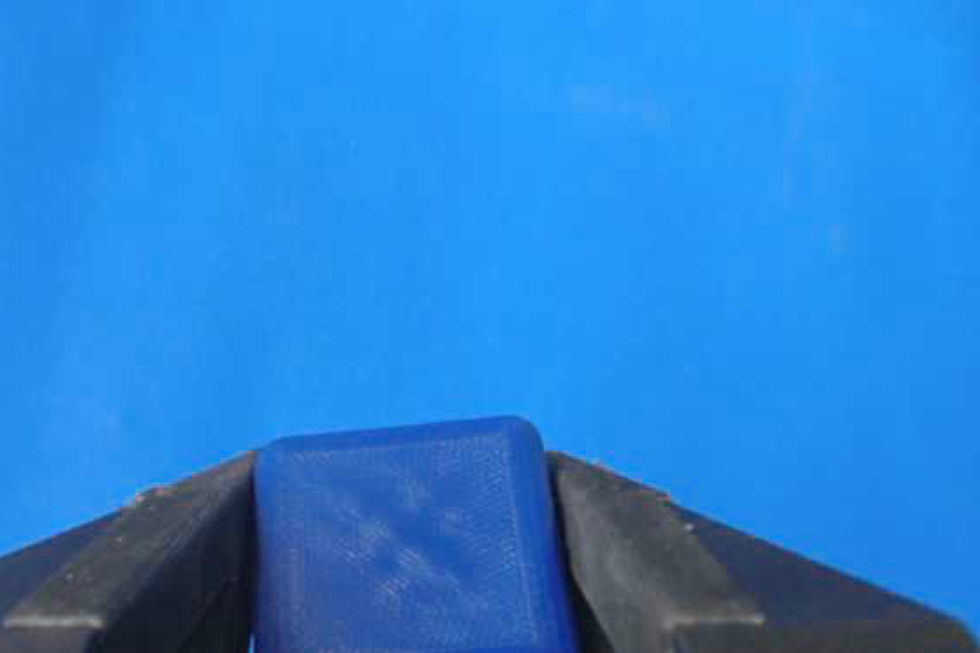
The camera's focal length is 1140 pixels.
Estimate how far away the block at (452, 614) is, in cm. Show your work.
Physical size ≈ 3.6 cm
Edge pixels: (254, 634), (571, 602)
Size in pixels = √((571 − 254)² + (634 − 602)²) = 319 px
Distance from the camera = focal length × physical size / size in pixels = 1140 × 3.6 / 319 = 12.9 cm
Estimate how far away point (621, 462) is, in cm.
28.7
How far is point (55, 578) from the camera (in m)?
0.10
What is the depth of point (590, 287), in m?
0.30
